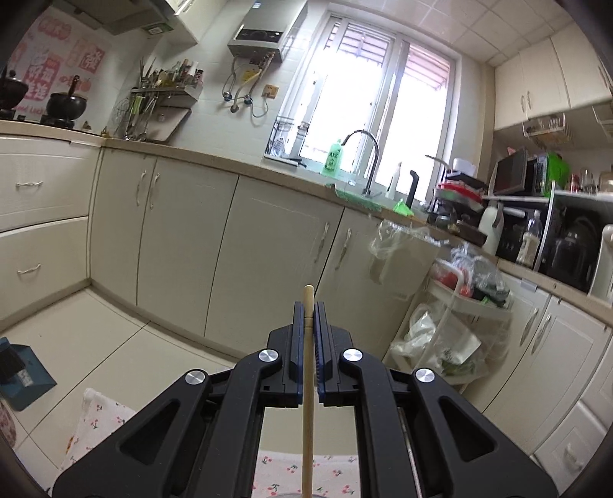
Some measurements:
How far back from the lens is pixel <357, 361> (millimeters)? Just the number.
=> 71
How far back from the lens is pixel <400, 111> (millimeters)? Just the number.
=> 1304
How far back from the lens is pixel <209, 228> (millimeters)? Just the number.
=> 795
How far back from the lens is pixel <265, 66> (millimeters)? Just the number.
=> 1067
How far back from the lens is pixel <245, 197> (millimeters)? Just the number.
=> 772
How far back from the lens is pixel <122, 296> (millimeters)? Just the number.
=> 871
